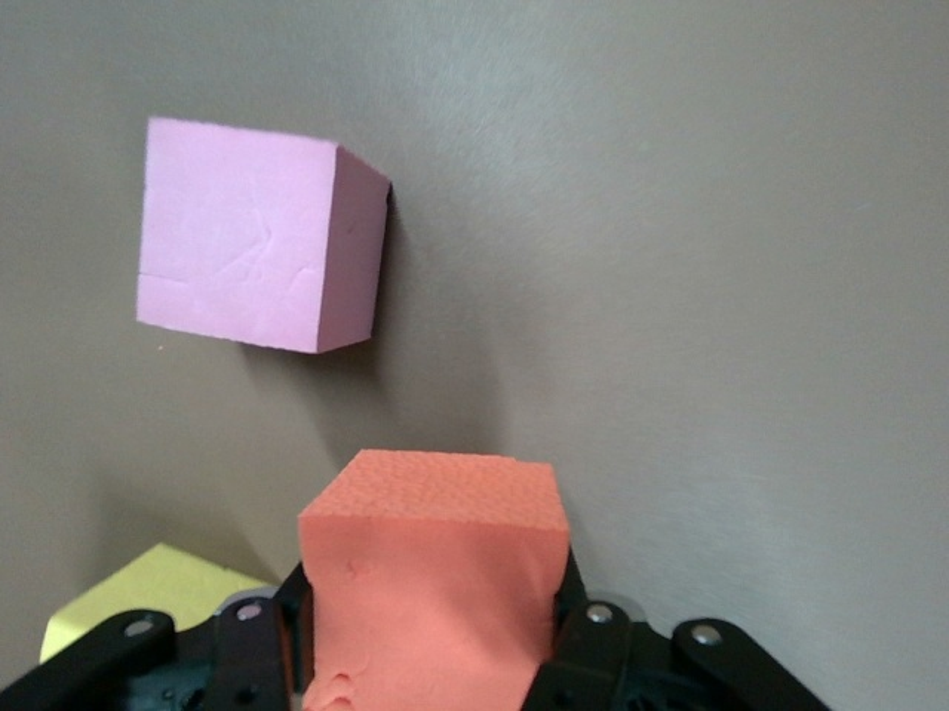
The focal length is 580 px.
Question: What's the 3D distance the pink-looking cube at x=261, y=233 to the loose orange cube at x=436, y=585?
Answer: 11.3 cm

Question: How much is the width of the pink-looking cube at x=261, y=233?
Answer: 8.0 cm

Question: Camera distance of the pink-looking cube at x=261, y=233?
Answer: 17.1 cm

